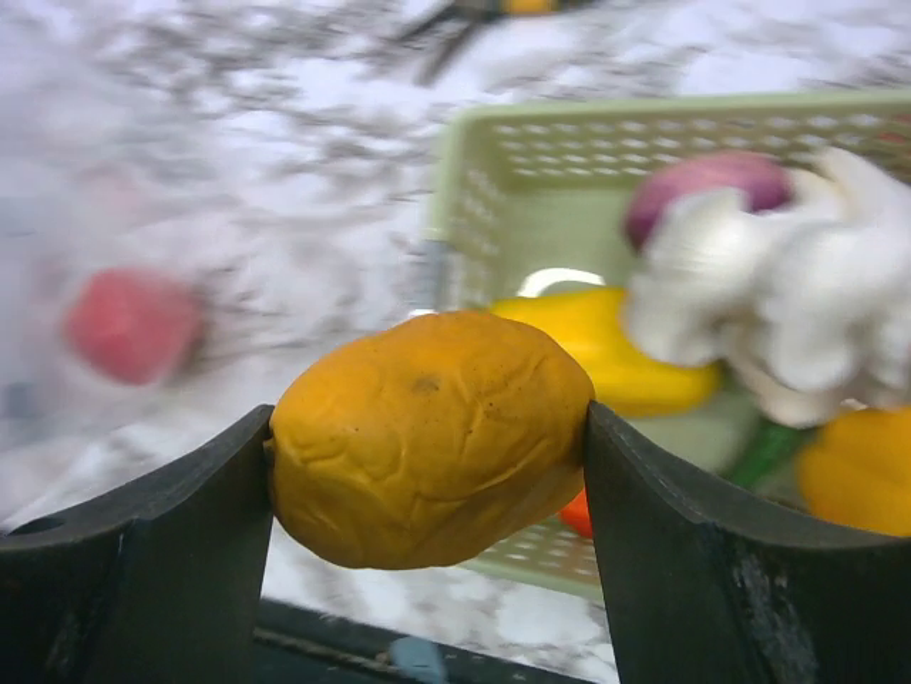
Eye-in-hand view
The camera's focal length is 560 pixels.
width of the brownish-yellow fruit @ (429, 441) in scene: 7.0 centimeters
direct distance the yellow pepper @ (644, 388)–the brownish-yellow fruit @ (429, 441): 17.2 centimeters
farther of the basket and the brownish-yellow fruit @ (429, 441): the basket
the yellow pepper @ (644, 388) z-depth: 25.6 centimeters
